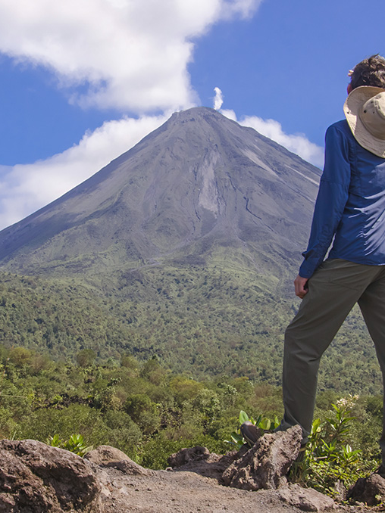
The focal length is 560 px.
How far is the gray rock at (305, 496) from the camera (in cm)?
202.9
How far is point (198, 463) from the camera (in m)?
2.879
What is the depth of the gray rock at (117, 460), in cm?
260.9
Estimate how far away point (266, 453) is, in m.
2.307
